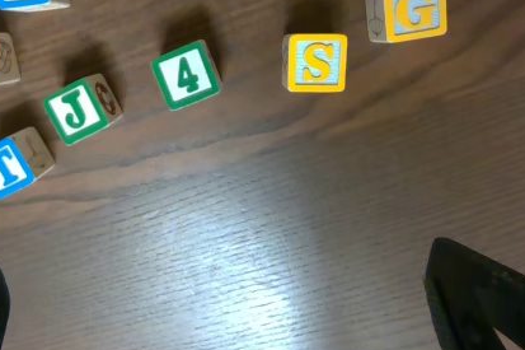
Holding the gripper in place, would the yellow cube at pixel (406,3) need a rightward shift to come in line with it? no
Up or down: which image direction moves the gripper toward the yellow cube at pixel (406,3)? up
